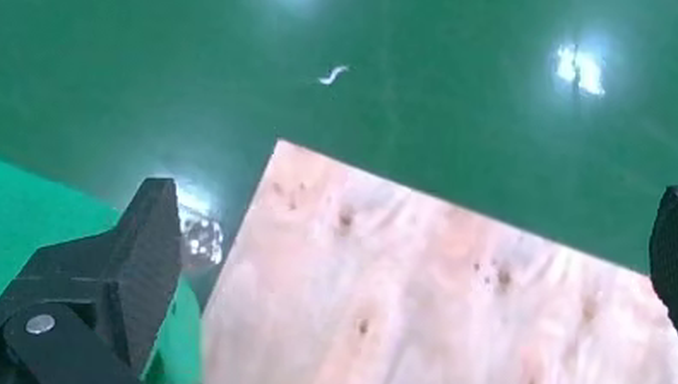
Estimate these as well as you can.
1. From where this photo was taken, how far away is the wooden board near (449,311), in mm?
589
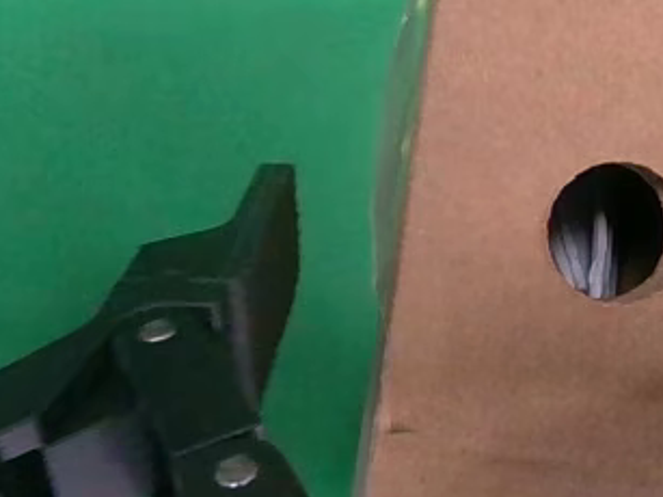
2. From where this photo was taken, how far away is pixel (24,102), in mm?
423
